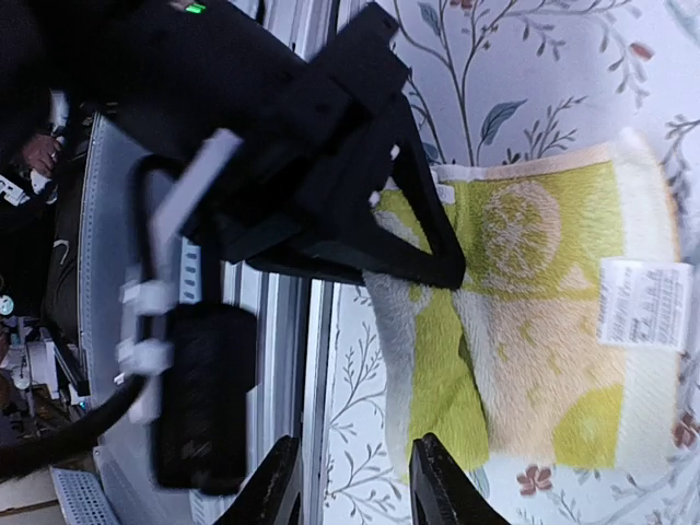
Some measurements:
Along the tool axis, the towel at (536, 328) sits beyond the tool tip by 0.05 meters.
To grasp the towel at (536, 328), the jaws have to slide right.
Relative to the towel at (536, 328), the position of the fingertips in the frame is lower.
